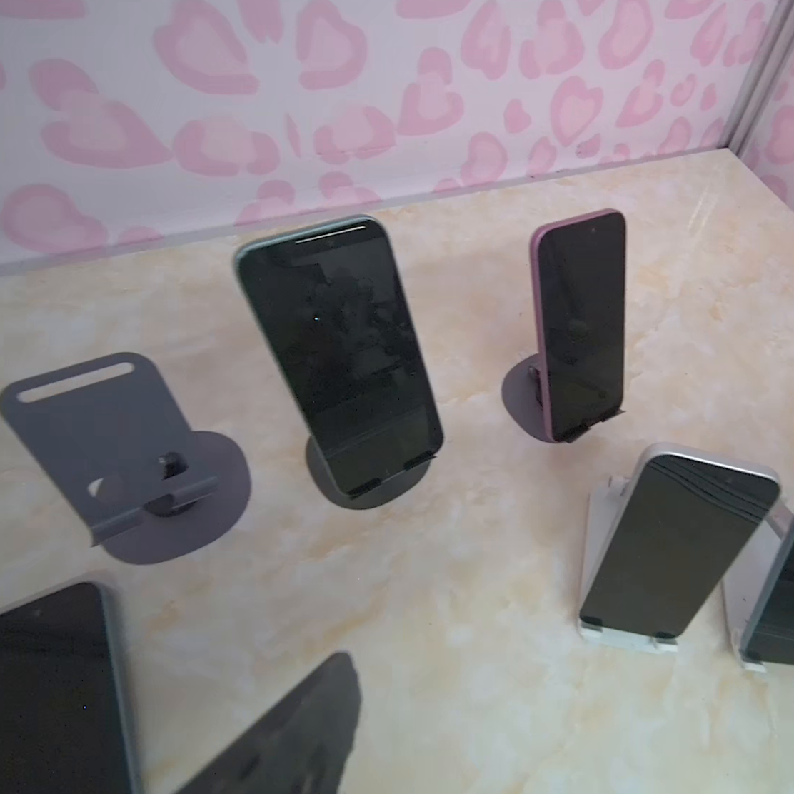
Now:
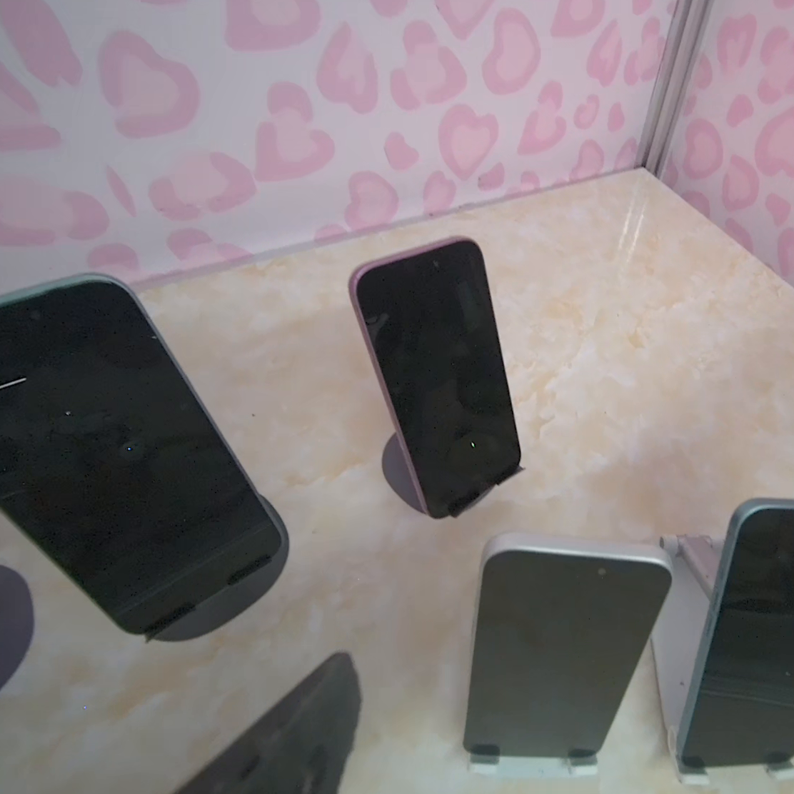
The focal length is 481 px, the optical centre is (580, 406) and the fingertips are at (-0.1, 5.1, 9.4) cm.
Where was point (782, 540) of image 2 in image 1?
out of view
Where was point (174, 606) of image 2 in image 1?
[370, 478]
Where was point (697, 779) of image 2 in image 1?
[756, 667]
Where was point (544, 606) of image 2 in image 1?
[666, 512]
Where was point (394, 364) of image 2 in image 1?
[549, 311]
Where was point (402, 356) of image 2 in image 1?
[554, 305]
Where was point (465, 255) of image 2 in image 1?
[616, 225]
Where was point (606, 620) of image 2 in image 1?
[709, 533]
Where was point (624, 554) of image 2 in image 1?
[747, 472]
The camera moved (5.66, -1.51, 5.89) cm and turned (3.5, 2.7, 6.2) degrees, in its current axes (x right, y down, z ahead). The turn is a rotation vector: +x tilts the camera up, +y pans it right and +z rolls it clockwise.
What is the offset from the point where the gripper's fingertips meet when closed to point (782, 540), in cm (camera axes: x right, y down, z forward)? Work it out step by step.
Match in image 1: out of view, so can't triangulate
Depth by eye ≈ 21.6 cm
Right of the camera ≈ 9.2 cm
Down from the camera ≈ 5.7 cm
Offset = (right, down, depth) - fingertips = (9.2, 5.7, 21.6) - (-0.1, 5.1, 9.4) = (9.3, 0.6, 12.2) cm
Would the fingertips close on that exact spot? no
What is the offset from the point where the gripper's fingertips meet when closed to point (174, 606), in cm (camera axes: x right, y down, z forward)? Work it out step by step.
Match in image 1: (370, 478)
Lens distortion: small
With the camera's turn undone = (370, 478) rotated by (-3.5, -2.7, -6.2) degrees = (351, 535)
Disparity in x = 351 - 174 = 177 px
Pixels from centre = 351 - 580 = -229 px
Depth = (focal length · move right - pixels from centre · move ahead) / disparity = (481 · 5.66 - (-229) · 5.89) / 177 = (2722.46 - (-1348.81)) / 177 = 4071.27 / 177 = 23.0 cm
Right of the camera ≈ -19.4 cm
Down from the camera ≈ 9.0 cm
Offset = (right, down, depth) - fingertips = (-19.4, 9.0, 23.0) - (-0.1, 5.1, 9.4) = (-19.3, 3.9, 13.6) cm
Would the fingertips close on that exact spot? no
